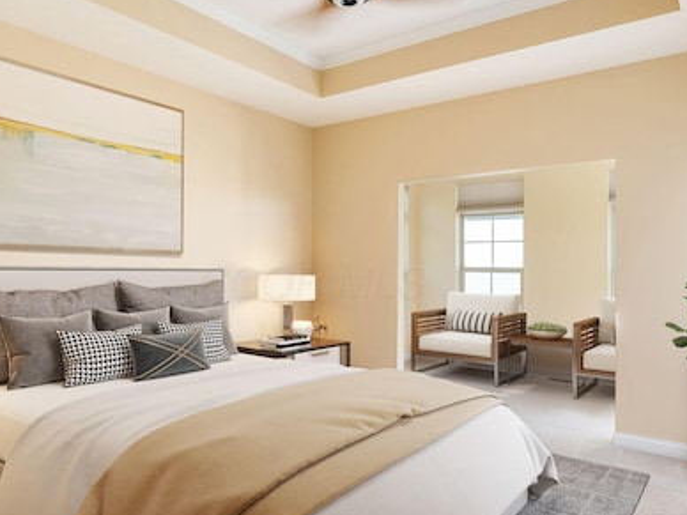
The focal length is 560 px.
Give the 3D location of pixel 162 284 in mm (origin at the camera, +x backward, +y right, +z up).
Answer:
(-3929, -1309, -194)

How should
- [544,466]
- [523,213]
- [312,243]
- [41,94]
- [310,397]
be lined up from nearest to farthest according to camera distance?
[310,397] → [544,466] → [41,94] → [312,243] → [523,213]

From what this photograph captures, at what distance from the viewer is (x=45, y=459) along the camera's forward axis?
1989 mm

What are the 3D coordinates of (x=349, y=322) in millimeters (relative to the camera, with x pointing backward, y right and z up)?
(-5235, 51, -623)

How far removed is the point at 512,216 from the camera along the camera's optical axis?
7.08 metres

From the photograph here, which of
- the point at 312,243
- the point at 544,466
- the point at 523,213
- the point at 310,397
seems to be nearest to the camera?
the point at 310,397

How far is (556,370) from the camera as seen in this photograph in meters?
6.25

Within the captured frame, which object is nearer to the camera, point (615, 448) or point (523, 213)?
point (615, 448)

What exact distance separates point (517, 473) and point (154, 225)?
2.86 m

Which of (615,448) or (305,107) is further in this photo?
(305,107)

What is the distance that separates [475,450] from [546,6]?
275 centimetres

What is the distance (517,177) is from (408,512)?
5.74m

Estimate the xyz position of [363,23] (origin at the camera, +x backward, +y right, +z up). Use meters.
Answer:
(-3.90, 0.13, 1.59)

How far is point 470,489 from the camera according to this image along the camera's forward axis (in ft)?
6.86

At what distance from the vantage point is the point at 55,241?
11.1 feet

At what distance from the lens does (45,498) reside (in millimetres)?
1890

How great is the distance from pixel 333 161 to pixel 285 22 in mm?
1661

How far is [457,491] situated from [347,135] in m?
3.85

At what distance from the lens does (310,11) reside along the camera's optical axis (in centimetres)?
375

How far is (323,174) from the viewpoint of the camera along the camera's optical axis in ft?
17.8

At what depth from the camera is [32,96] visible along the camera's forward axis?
3.31 m

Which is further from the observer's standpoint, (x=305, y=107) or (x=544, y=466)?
(x=305, y=107)

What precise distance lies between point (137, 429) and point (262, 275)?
277cm
